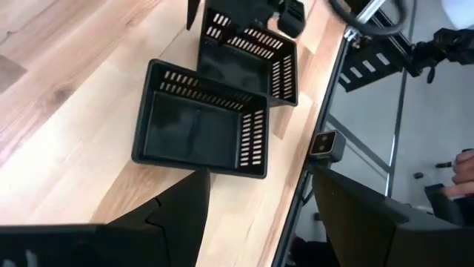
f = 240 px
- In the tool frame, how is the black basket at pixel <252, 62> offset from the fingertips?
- right: 0.5 in, up: 1.3 in and forward: 12.8 in
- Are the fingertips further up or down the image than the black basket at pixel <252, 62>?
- down
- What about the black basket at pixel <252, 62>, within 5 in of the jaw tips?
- nope
